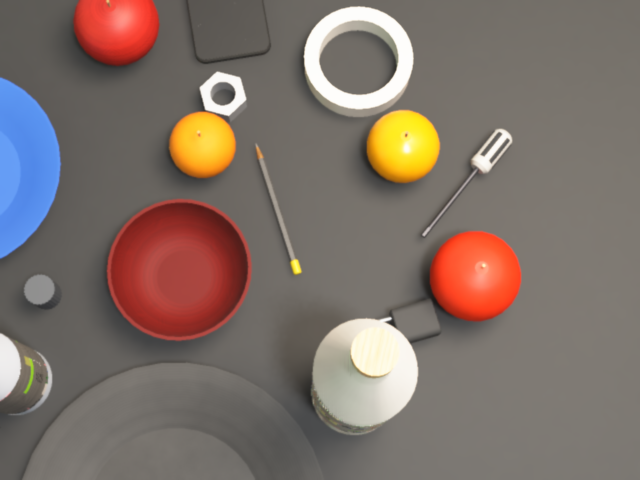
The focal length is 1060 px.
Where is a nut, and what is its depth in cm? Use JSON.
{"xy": [221, 84], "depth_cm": 100.3}
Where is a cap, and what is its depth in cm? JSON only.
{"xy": [42, 292], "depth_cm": 94.0}
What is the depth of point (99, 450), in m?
0.93
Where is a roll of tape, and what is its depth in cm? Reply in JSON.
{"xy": [362, 23], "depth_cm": 101.5}
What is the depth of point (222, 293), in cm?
96.4
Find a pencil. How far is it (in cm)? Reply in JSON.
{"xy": [278, 213], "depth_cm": 98.2}
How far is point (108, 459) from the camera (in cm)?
93.4
